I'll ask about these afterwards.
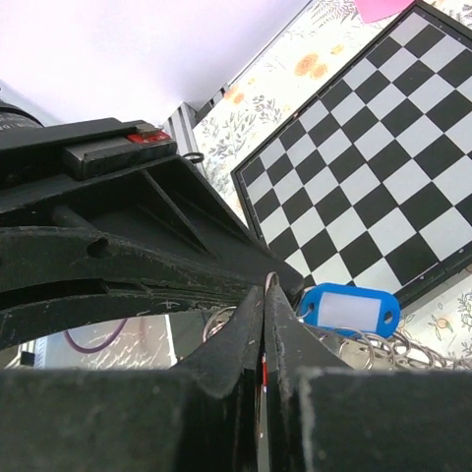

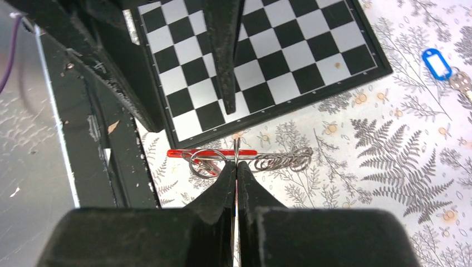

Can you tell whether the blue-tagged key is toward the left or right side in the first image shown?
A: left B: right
B: right
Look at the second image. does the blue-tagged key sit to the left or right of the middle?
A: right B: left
A: right
